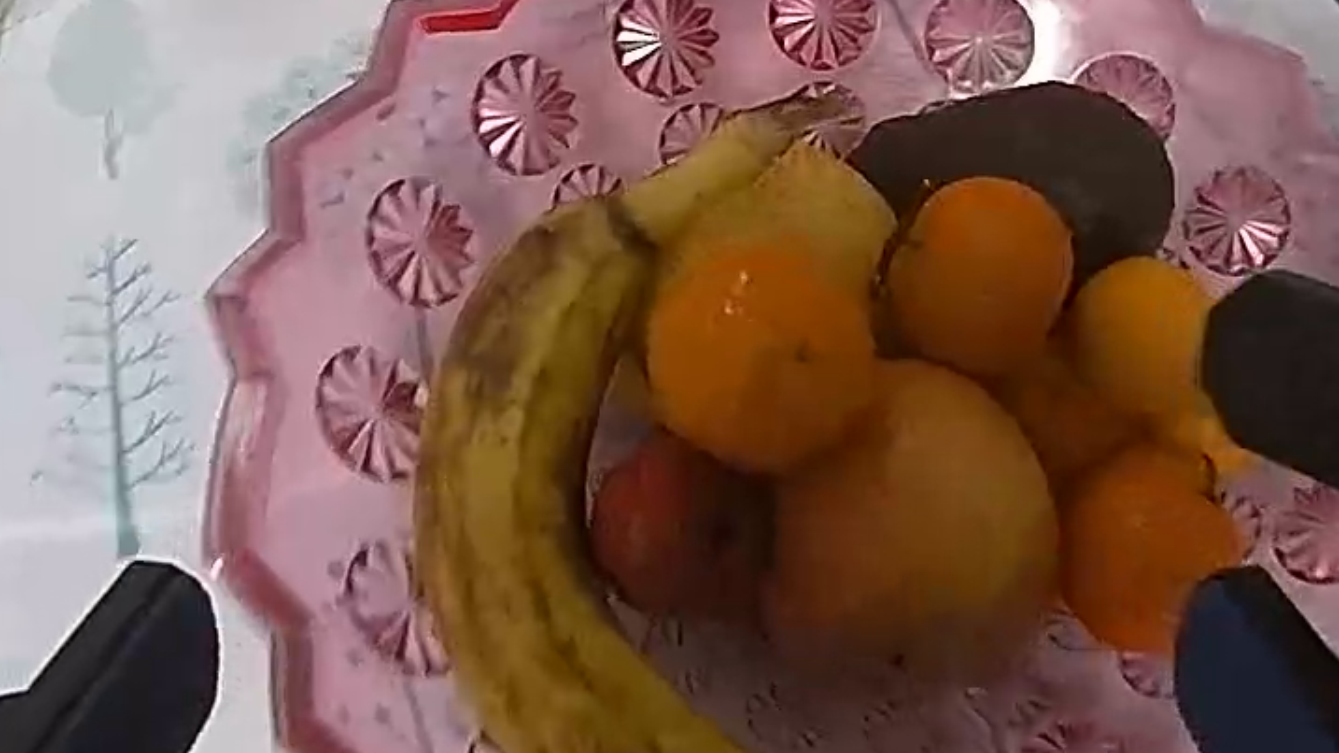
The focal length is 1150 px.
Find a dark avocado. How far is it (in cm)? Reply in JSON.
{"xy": [1037, 154], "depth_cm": 25.1}
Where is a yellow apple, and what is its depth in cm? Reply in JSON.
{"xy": [916, 527], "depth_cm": 20.2}
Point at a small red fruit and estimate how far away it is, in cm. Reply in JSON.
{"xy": [673, 527], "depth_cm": 20.0}
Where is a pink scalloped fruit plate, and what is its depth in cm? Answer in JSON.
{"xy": [505, 32], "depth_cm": 27.1}
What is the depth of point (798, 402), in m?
0.20
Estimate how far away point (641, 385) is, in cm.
22.1
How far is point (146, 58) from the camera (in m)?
0.34
